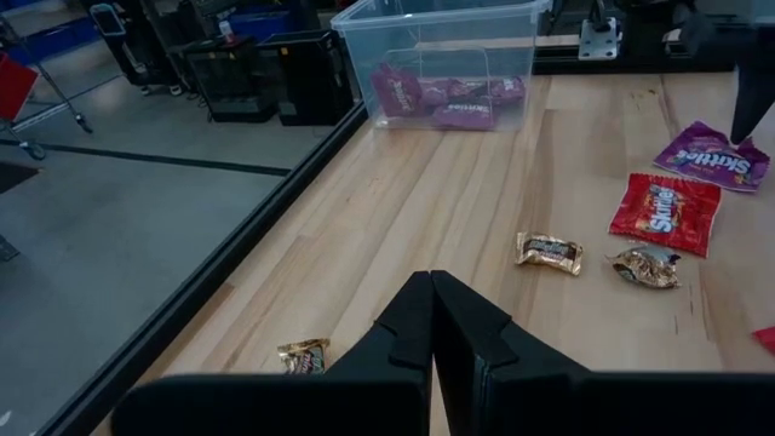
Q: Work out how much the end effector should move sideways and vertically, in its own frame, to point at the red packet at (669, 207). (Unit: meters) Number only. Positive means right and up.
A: [0.227, -0.047]
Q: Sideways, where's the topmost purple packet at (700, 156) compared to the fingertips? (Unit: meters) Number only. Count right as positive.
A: 0.296
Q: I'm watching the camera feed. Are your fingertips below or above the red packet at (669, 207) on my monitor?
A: below
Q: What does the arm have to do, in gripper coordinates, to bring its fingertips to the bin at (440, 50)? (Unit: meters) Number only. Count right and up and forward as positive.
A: [0.047, 0.087, 0.398]
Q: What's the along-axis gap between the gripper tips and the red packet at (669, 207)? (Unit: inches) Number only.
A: 8.6
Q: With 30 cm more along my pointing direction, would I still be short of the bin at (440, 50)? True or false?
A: true
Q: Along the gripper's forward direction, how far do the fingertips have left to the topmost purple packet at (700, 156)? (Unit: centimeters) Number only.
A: 28.6
